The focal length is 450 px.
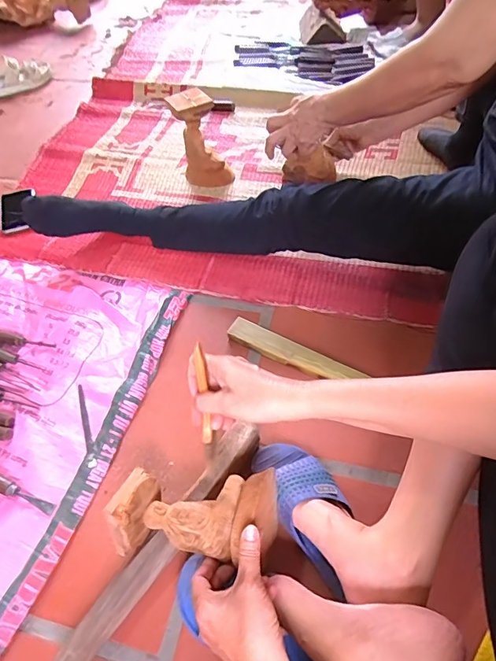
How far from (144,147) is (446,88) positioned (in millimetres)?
764

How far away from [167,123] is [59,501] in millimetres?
977

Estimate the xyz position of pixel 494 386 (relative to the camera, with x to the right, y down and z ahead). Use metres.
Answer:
(0.203, 0.046, 0.368)

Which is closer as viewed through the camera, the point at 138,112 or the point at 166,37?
the point at 138,112

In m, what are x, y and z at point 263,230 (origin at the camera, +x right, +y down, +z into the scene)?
(0.026, -0.171, 0.766)

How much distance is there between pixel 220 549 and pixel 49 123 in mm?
1204

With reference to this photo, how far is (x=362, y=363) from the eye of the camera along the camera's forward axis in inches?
27.65

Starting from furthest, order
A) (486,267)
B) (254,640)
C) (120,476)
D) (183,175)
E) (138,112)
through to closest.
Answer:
1. (138,112)
2. (183,175)
3. (120,476)
4. (486,267)
5. (254,640)

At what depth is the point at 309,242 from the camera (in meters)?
0.757

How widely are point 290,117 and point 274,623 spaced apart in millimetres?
755

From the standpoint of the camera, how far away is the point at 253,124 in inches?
45.23

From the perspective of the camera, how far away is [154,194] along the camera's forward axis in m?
1.003

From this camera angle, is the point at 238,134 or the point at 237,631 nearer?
the point at 237,631

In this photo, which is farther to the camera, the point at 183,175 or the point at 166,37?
the point at 166,37

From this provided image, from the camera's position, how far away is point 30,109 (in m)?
1.287

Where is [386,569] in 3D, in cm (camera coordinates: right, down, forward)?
(13.6, 23.6, 44.1)

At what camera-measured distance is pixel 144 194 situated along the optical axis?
3.313 feet

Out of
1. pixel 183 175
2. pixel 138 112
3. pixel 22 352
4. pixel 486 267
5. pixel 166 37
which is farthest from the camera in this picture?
pixel 166 37

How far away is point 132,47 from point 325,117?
3.584ft

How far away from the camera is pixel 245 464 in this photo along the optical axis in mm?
593

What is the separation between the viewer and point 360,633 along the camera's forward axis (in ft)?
1.298

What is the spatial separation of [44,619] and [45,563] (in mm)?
59

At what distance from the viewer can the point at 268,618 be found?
0.387 metres
